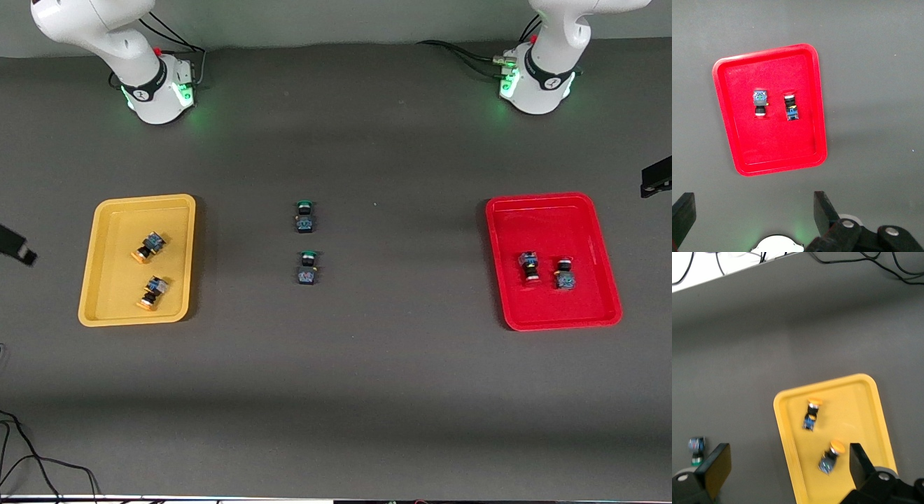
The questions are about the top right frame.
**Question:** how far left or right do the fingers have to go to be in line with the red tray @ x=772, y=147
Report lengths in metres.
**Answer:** Right by 0.022 m

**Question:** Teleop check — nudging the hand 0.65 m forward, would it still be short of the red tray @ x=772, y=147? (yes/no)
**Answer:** No

